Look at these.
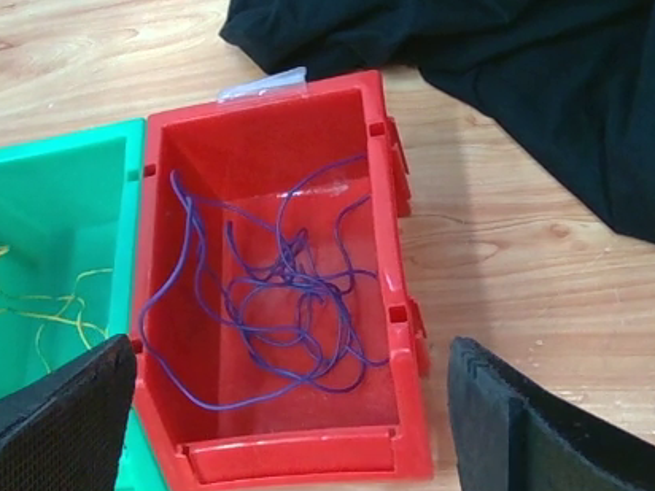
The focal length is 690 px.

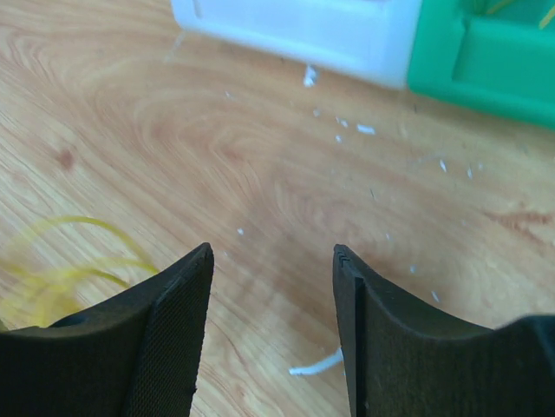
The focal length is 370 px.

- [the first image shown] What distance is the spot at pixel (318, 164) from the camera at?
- About 0.374 meters.
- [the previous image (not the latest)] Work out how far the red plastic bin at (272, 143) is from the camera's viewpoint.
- I'd estimate 0.355 meters.
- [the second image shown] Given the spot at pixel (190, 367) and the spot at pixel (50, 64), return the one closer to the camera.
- That's the spot at pixel (190, 367).
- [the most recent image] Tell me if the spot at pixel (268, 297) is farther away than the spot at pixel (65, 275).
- No.
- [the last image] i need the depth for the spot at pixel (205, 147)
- Roughly 0.207 meters.
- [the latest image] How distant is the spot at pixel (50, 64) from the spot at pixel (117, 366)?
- About 0.281 meters apart.
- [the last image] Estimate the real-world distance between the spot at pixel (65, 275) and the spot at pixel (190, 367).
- My estimate is 0.160 meters.
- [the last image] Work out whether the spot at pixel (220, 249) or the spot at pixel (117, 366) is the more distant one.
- It would be the spot at pixel (220, 249).
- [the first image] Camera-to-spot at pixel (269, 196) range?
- Depth: 0.397 meters.
